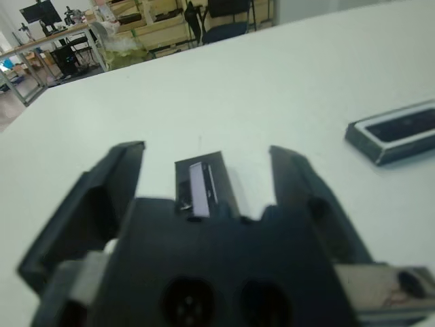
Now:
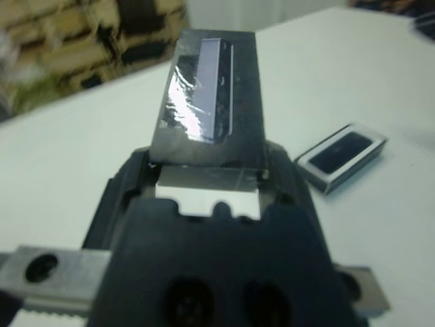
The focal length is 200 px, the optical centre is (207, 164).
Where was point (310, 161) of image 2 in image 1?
[367, 128]
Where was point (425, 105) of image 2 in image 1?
out of view
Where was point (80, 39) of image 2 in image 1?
[171, 15]
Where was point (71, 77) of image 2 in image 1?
[157, 51]
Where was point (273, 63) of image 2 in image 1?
[360, 38]
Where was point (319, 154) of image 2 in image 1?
[381, 124]
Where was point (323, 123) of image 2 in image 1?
[400, 100]
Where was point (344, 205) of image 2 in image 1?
[396, 180]
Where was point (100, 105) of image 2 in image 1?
[173, 67]
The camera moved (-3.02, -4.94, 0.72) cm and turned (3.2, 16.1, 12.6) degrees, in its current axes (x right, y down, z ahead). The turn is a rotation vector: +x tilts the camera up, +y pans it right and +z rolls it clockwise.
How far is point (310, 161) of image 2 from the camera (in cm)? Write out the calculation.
Match in image 1: (367, 128)
Lens distortion: small
Corrected for the turn = (367, 128) rotated by (-3.2, -16.1, -12.6) degrees = (281, 121)
Disparity in y = 121 - 161 = -40 px
Pixels from centre = 121 - 164 = -43 px
Depth = (focal length * move down - pixels from centre * move ahead) / disparity = (200 * (-4.94) - (-43) * 0.72) / (-40) = (-988 - (-30.96)) / (-40) = -957.04 / (-40) = 23.9 cm
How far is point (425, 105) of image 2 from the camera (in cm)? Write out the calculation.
Match in image 1: out of view, so can't triangulate
Depth ≈ 29.8 cm
